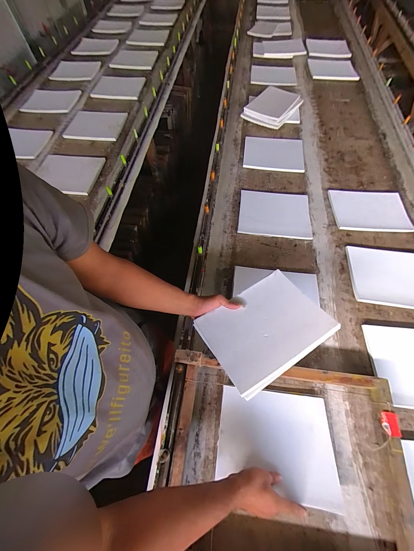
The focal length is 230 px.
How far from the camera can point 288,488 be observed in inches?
19.60

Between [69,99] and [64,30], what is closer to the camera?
[69,99]

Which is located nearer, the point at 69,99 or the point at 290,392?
the point at 290,392

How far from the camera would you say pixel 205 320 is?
60.5 cm

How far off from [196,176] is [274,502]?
5.076 ft

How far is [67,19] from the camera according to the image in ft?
5.064

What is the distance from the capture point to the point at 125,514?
345 millimetres

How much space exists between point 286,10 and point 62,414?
2457mm

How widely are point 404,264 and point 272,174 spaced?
0.585 metres

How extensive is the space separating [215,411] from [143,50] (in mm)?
1887

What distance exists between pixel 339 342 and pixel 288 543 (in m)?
0.461

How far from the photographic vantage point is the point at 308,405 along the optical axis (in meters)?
0.592

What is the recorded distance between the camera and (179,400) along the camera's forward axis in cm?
57.9

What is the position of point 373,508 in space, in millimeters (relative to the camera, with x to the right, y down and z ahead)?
(361, 508, 506)

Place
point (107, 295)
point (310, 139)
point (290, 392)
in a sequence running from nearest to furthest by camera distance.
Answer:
point (107, 295)
point (290, 392)
point (310, 139)

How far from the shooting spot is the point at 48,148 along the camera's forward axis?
3.335 ft

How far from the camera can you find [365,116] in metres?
1.155

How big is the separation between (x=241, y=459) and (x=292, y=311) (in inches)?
14.30

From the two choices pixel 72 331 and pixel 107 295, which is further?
pixel 107 295

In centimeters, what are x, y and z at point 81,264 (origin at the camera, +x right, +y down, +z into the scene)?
(-21.2, -1.9, 39.3)

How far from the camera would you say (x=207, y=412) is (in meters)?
0.591

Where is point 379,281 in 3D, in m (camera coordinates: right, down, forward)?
(0.553, 0.020, 0.748)

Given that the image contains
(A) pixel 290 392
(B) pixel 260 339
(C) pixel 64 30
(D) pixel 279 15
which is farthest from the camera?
(D) pixel 279 15
